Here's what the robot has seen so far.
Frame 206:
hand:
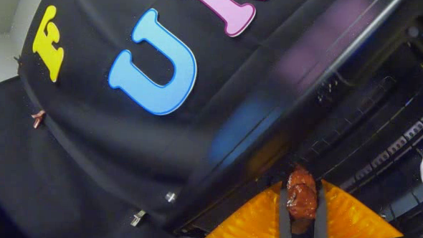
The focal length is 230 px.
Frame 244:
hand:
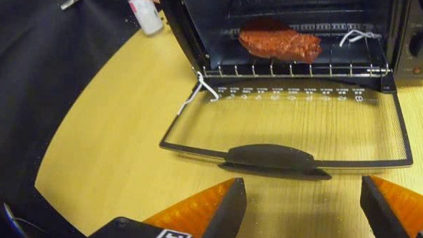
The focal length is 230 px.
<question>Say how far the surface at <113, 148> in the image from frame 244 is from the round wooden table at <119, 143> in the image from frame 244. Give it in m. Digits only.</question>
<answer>0.017</answer>
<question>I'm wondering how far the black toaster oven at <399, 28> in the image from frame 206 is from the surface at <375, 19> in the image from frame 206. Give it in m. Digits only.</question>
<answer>0.011</answer>
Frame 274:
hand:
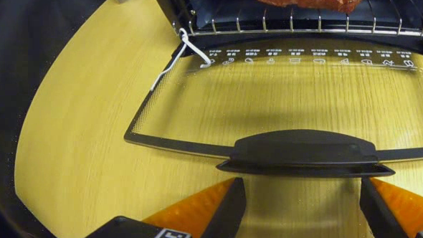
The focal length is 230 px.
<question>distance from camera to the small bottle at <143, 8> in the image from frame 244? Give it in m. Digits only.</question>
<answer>0.524</answer>
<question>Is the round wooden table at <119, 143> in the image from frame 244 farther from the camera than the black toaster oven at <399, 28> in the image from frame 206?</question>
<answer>Yes</answer>
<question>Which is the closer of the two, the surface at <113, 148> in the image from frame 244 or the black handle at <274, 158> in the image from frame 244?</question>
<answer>black handle at <274, 158> in the image from frame 244</answer>
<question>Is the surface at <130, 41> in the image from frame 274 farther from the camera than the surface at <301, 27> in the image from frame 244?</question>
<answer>Yes</answer>
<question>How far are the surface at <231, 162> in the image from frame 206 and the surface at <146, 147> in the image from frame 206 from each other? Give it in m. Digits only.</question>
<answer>0.800</answer>
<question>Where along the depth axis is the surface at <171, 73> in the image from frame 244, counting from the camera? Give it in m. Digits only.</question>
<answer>0.441</answer>
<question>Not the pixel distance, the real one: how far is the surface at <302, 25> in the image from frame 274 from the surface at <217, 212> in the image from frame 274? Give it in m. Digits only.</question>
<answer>0.181</answer>
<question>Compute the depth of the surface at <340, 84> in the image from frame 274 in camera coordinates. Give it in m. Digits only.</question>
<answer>0.187</answer>
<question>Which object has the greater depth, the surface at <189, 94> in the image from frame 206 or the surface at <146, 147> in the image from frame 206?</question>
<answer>surface at <146, 147> in the image from frame 206</answer>
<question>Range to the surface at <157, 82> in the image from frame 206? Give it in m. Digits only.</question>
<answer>0.771</answer>
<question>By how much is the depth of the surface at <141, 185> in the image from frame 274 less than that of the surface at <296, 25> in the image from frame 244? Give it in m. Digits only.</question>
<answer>0.082</answer>
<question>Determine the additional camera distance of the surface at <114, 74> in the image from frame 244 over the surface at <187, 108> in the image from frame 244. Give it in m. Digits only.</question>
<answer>0.198</answer>
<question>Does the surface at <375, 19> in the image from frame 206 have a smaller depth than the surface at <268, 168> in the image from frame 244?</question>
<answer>Yes</answer>
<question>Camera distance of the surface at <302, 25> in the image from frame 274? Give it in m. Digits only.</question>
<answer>0.180</answer>
